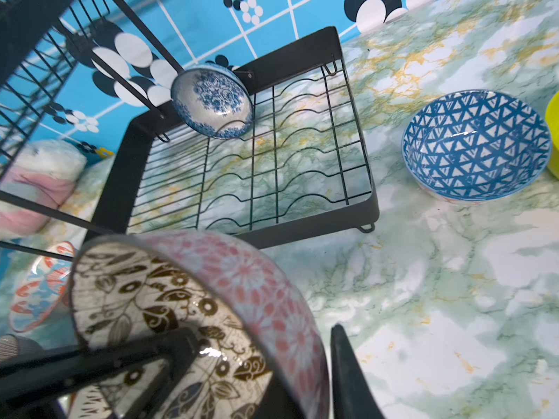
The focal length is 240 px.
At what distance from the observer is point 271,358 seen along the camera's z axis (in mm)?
58

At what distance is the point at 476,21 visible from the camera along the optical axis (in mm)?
324

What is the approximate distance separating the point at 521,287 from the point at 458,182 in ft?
0.352

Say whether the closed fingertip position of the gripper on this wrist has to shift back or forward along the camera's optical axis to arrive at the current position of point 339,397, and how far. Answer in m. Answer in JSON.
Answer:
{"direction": "back", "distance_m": 0.031}

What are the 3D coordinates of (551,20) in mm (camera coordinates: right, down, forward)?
(377, -247, 272)

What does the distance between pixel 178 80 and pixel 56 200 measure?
428 millimetres

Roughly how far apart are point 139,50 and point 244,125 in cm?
25.3

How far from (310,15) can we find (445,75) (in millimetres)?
258

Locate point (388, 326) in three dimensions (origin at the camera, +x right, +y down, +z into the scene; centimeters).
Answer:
(10.6, 10.5, 21.5)

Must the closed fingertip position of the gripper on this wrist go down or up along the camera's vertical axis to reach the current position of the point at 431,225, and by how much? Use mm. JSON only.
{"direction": "up", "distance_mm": 33}

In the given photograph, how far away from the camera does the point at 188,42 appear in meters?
0.457

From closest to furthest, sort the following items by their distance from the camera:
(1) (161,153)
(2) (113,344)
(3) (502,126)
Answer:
(2) (113,344) < (3) (502,126) < (1) (161,153)

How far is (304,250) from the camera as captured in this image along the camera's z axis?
0.930ft

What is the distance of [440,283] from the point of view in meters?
0.210

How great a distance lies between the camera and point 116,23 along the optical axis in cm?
43.6

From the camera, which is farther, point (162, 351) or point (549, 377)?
point (549, 377)

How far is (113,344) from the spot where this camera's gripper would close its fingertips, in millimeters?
103

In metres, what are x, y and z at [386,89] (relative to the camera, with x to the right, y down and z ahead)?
(0.165, -0.172, 0.338)

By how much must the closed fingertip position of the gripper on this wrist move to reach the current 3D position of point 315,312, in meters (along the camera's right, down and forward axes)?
(0.027, 0.054, 0.154)

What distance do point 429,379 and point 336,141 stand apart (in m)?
0.262

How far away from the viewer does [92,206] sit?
521 millimetres

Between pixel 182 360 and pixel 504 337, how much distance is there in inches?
9.64

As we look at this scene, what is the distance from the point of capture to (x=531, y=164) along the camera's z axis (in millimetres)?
179

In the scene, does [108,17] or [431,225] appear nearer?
[431,225]

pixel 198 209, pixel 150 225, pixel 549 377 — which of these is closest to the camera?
pixel 549 377

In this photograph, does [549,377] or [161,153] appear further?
[161,153]

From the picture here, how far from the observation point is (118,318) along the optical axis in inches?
5.17
